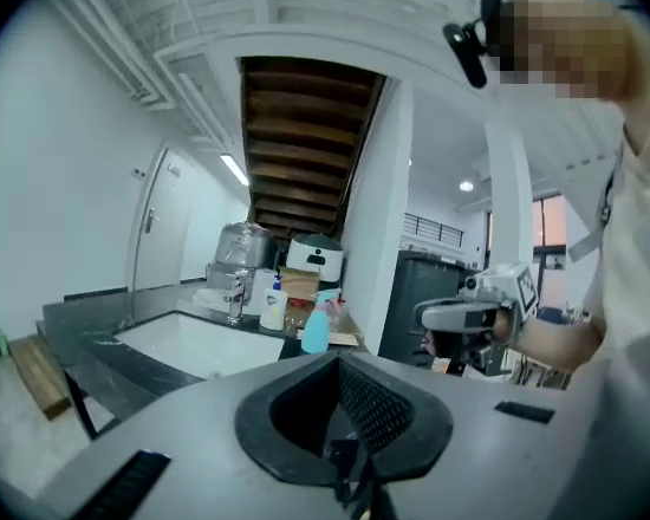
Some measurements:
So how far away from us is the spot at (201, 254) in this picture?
3.26 m
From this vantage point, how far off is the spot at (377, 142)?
1.48 m
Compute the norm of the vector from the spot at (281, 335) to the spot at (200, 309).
0.36 m
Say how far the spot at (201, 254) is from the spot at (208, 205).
1.01 m
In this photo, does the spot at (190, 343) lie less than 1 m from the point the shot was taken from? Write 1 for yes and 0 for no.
1
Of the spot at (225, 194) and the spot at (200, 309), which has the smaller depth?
the spot at (200, 309)
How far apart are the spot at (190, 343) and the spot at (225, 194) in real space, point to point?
4.01 m
